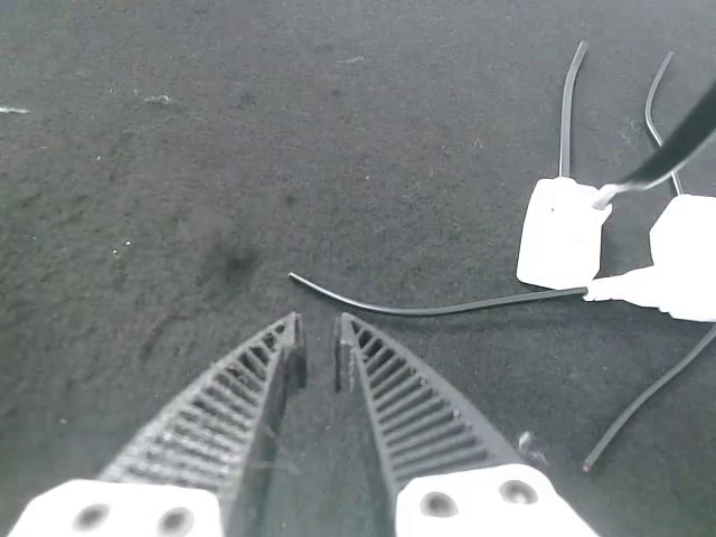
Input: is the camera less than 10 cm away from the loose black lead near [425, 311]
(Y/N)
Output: N
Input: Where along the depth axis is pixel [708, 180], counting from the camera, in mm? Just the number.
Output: 248
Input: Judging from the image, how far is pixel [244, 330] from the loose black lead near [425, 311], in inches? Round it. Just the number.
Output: 3
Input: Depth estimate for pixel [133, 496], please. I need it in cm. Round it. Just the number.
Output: 8
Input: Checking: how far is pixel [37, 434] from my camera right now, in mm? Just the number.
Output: 191
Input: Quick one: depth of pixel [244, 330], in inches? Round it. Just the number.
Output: 8
